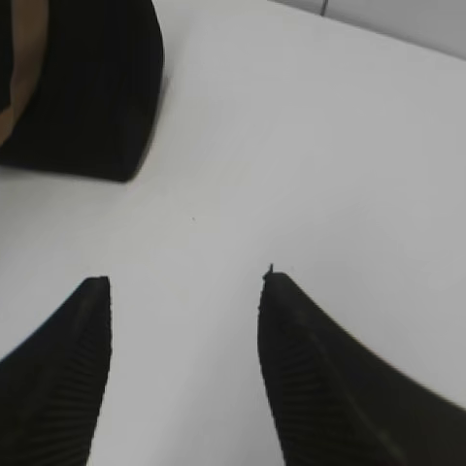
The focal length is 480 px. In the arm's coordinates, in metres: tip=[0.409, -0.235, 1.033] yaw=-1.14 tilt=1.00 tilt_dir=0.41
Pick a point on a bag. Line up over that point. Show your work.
Bag: pixel (83, 87)
Going straight down, the gripper lands at: (175, 451)
Offset right in the image ~ -0.077 m
Offset up in the image ~ 0.266 m
Image right, in the arm's axes = (cos(yaw), sin(yaw)) = (cos(-1.14), sin(-1.14)) = (0.418, -0.909)
Image up, in the arm's axes = (-sin(yaw), cos(yaw)) = (0.909, 0.418)
Move = offset right * image right + offset up * image up = -0.077 * (0.418, -0.909) + 0.266 * (0.909, 0.418) = (0.210, 0.181) m
Target = tip + move = (0.409, -0.235) + (0.210, 0.181) = (0.619, -0.054) m
Distance to move = sqrt(0.210**2 + 0.181**2) = 0.277 m
Lined up already (within 0.02 m)? 0.277 >= 0.02, so no
